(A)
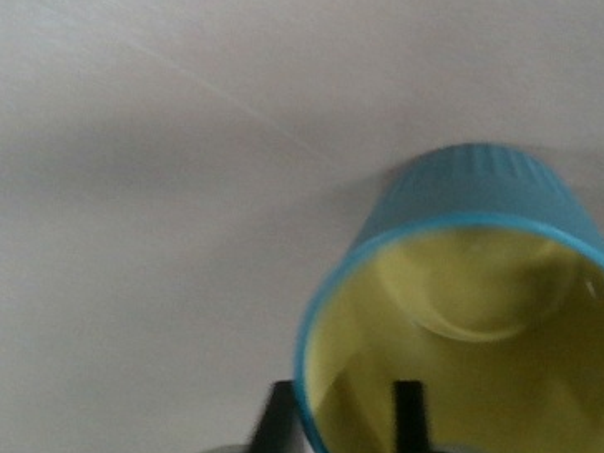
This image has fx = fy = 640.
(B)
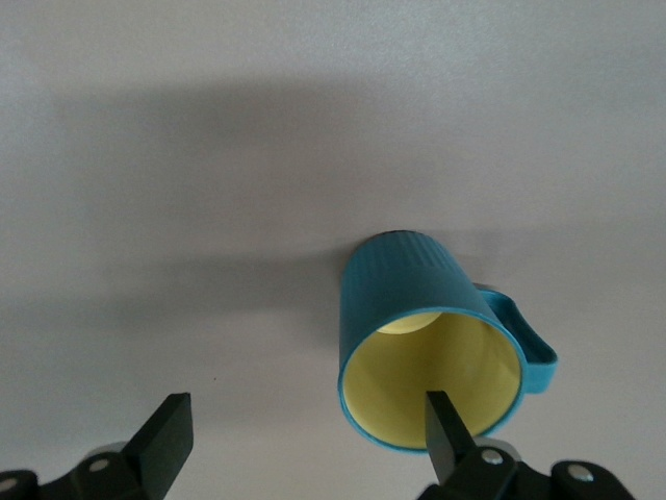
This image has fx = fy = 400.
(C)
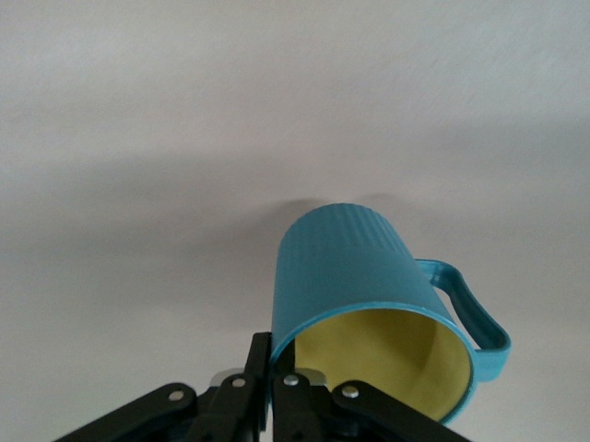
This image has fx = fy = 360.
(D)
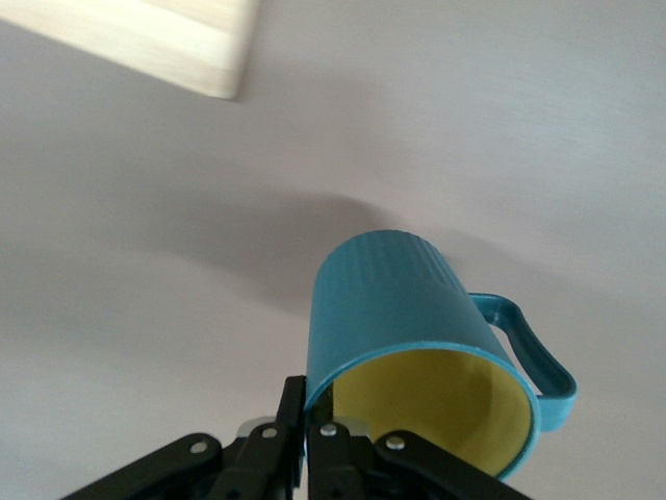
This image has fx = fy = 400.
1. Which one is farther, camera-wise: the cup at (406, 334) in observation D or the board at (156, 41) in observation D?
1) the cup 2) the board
2) the board
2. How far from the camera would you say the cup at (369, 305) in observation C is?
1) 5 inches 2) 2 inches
1) 5 inches
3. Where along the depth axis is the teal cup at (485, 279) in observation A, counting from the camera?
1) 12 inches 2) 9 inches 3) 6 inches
2) 9 inches
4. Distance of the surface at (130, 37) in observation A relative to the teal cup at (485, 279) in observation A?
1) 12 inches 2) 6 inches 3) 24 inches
2) 6 inches
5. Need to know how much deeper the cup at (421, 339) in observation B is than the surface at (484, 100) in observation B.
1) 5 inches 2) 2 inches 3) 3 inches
2) 2 inches
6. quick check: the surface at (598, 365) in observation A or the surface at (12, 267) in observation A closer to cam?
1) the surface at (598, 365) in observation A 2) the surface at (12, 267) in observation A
1) the surface at (598, 365) in observation A
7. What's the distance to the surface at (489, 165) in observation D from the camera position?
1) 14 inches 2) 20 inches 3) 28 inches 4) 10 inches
4) 10 inches
